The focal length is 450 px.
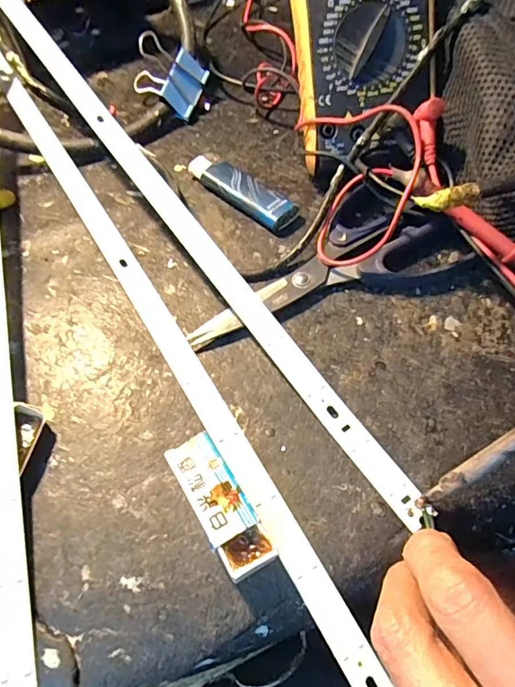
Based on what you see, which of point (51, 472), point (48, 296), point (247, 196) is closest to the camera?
point (51, 472)

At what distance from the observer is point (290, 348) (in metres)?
0.24

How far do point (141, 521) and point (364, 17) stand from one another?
0.31m

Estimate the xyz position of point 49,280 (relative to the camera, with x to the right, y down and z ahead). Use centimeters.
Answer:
(-12.6, -3.7, 27.1)

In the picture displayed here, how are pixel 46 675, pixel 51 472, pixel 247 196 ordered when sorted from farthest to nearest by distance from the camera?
1. pixel 247 196
2. pixel 51 472
3. pixel 46 675

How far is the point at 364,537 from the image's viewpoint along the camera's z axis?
0.20m

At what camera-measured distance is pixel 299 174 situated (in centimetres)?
32.3

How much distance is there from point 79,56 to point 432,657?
18.86 inches

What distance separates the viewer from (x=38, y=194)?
318 mm

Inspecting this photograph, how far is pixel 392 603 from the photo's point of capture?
0.514ft

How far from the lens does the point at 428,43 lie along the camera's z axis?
288mm

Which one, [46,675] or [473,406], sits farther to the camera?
[473,406]

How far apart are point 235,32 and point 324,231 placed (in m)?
0.28

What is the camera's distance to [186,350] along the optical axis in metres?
0.23

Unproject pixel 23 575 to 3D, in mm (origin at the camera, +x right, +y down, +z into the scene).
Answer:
(-97, 97, 176)

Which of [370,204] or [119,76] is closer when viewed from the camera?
[370,204]

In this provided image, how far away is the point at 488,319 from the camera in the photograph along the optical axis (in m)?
0.26

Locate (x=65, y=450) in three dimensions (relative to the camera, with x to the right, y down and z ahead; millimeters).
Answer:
(-93, 53, 211)

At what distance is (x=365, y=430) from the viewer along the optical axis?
0.715 feet

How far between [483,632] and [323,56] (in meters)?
0.30

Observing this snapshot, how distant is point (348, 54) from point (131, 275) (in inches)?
7.40

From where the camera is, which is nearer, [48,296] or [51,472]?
[51,472]

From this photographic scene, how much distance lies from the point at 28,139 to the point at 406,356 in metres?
0.29
